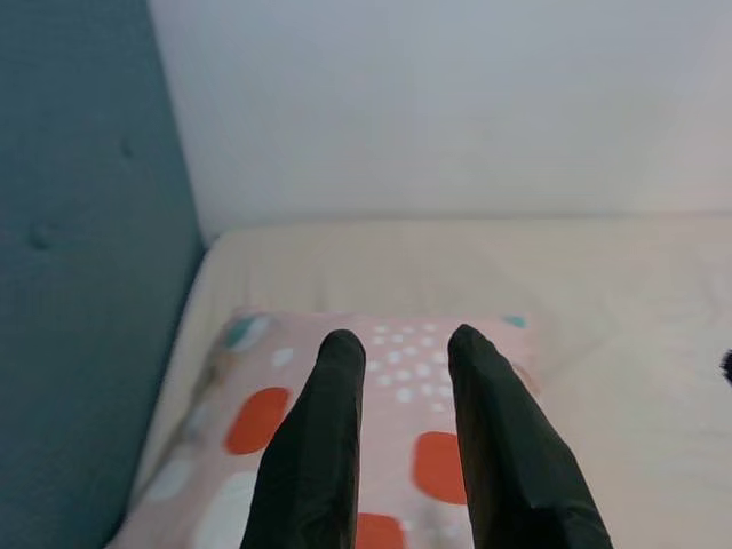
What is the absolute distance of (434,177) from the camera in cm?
86.0

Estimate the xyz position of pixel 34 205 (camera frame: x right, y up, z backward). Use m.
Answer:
(-0.256, 0.052, -0.354)

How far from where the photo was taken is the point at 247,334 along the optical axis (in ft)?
1.657

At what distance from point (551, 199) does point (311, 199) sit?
0.464m

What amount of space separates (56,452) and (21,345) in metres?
0.095

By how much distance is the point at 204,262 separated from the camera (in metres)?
0.777

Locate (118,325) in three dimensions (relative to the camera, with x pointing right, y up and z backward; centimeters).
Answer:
(-26.1, -5.4, -48.3)

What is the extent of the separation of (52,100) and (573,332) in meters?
0.661

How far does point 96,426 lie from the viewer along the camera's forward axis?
42.6cm

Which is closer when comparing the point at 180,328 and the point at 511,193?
the point at 180,328

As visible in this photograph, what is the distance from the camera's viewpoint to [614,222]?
3.011 ft

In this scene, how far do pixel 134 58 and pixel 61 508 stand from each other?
1.647ft

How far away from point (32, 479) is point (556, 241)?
80.7 cm

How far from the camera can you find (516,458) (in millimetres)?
66

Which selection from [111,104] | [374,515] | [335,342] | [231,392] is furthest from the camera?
[111,104]

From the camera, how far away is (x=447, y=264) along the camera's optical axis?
0.787 meters

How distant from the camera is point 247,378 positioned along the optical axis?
0.428 meters

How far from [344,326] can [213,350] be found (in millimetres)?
241

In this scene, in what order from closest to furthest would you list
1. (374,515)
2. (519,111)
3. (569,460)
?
(569,460) < (374,515) < (519,111)

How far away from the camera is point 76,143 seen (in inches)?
16.56

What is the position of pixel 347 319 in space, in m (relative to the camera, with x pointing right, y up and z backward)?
(-0.023, -0.047, -0.480)

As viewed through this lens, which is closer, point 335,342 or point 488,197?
point 335,342

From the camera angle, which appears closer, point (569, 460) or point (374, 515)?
point (569, 460)
